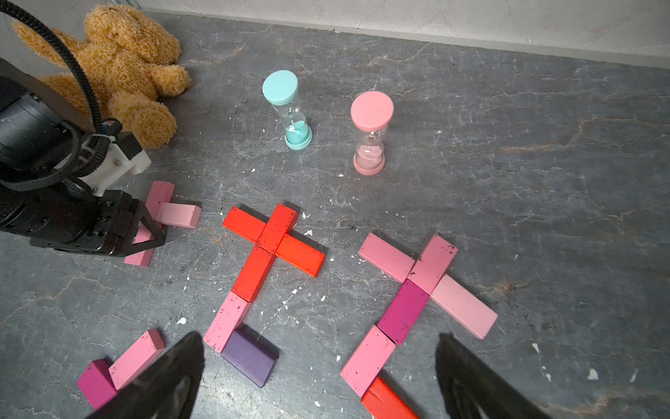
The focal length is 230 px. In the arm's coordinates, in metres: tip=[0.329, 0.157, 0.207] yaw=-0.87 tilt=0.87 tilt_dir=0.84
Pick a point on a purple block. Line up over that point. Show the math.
Purple block: at (399, 319)
Going straight down, the gripper lands at: (348, 324)
Offset right in the picture ≈ 0.054 m
Offset up in the picture ≈ 0.007 m
Picture right, in the arm's axes = (cos(yaw), sin(yaw)) = (cos(-0.87), sin(-0.87)) = (0.645, -0.764)
Picture up, in the arm's axes = (-sin(yaw), cos(yaw)) = (0.764, 0.645)
Move = offset right * picture right + offset up * picture up = 0.054 * (0.645, -0.764) + 0.007 * (0.764, 0.645) = (0.040, -0.037) m
Target = tip + move = (0.329, 0.157) + (0.040, -0.037) = (0.369, 0.120) m
Length of the move = sqrt(0.040^2 + (-0.037)^2) = 0.054 m
Lined up before the move (within 0.02 m)? 0.054 >= 0.02, so no
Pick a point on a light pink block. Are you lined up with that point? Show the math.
Light pink block: at (452, 297)
Going straight down, the gripper lands at: (348, 324)
Offset right in the picture ≈ 0.112 m
Offset up in the picture ≈ 0.027 m
Picture right, in the arm's axes = (cos(yaw), sin(yaw)) = (cos(-0.87), sin(-0.87)) = (0.645, -0.764)
Picture up, in the arm's axes = (-sin(yaw), cos(yaw)) = (0.764, 0.645)
Move = offset right * picture right + offset up * picture up = 0.112 * (0.645, -0.764) + 0.027 * (0.764, 0.645) = (0.093, -0.068) m
Target = tip + move = (0.329, 0.157) + (0.093, -0.068) = (0.422, 0.089) m
Length of the move = sqrt(0.093^2 + (-0.068)^2) = 0.115 m
Lined up (within 0.02 m)? 0.115 >= 0.02, so no
